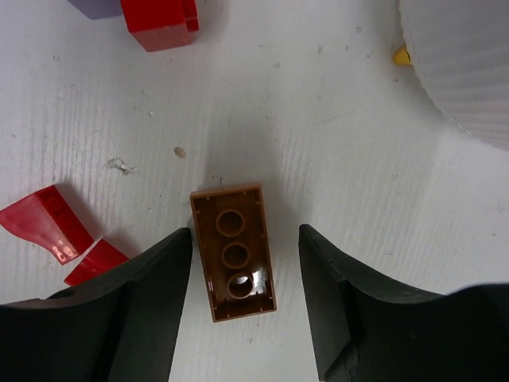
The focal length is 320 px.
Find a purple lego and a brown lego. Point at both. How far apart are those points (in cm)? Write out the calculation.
Purple lego: pixel (94, 13), depth ≈ 12.1 cm
Brown lego: pixel (228, 214), depth ≈ 14.3 cm
Difference in the image plane ≈ 9.4 cm
Depth difference = 14.3 - 12.1 = 2.2 cm
Distance = sqrt(difference in the image plane^2 + depth difference^2) = sqrt(9.4^2 + 2.2^2) = 9.7 cm
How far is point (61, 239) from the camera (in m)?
0.130
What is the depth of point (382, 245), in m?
0.168
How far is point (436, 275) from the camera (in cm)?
17.7
